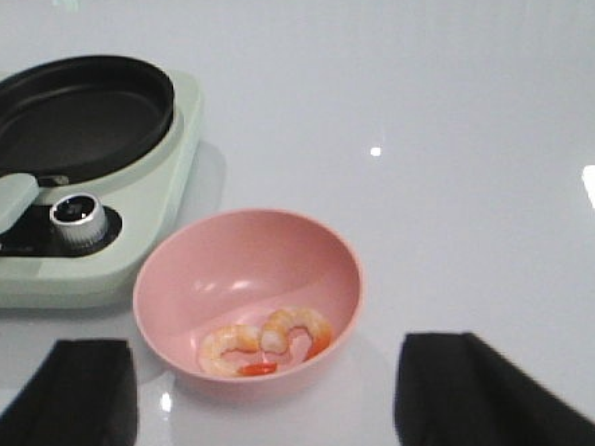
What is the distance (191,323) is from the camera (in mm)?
405

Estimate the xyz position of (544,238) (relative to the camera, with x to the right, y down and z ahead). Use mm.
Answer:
(172, 10, 479)

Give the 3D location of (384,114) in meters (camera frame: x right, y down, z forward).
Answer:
(0.079, -0.098, 0.605)

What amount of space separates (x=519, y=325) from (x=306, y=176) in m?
0.20

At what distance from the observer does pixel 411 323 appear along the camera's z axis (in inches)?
16.73

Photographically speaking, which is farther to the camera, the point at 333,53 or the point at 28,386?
the point at 333,53

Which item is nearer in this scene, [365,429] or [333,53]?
[365,429]

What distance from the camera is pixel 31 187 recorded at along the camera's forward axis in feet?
1.32

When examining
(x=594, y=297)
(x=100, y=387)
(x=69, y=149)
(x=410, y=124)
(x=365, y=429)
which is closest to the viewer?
(x=100, y=387)

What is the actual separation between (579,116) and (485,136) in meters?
0.09

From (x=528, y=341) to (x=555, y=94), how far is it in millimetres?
290

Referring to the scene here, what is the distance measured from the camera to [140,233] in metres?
0.41

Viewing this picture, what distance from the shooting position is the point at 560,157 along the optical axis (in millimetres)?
546

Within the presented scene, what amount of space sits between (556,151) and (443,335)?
482mm

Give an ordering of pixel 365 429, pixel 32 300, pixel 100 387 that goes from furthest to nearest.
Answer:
pixel 32 300 > pixel 365 429 > pixel 100 387

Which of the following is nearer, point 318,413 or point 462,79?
point 318,413

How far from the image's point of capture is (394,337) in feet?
1.37

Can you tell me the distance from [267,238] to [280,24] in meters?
0.41

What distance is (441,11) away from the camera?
0.76 meters

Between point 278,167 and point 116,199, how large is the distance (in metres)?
0.16

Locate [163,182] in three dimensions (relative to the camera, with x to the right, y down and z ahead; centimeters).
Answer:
(-9.3, -2.8, 45.3)

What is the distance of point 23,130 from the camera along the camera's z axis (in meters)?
0.52

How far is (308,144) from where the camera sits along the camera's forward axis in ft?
1.89
